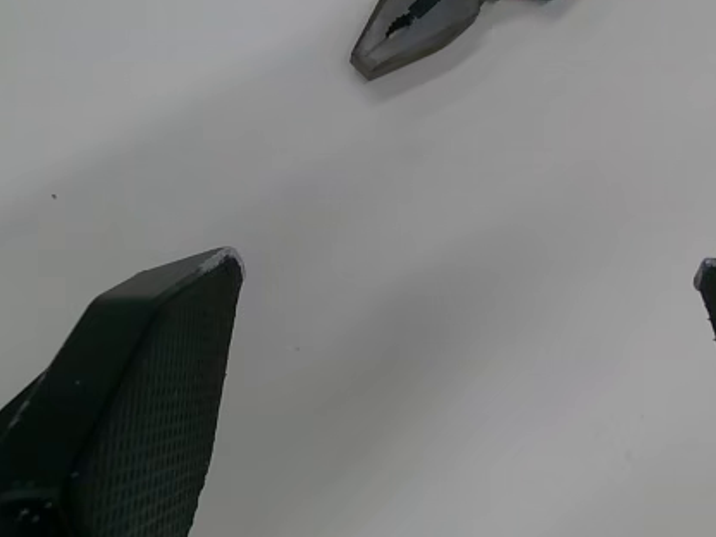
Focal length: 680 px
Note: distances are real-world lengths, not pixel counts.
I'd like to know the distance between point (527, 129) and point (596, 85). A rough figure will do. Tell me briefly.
About 27 millimetres, straight-line.
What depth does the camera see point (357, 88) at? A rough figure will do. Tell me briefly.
195 millimetres from the camera.
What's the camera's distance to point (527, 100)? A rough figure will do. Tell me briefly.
Around 198 millimetres.
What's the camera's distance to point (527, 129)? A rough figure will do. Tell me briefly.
Its depth is about 197 millimetres.
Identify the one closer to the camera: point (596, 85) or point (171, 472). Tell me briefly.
I'd say point (171, 472).
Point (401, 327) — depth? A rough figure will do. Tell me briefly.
The depth is 190 millimetres.
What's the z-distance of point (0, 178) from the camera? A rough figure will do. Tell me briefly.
187 millimetres or so.
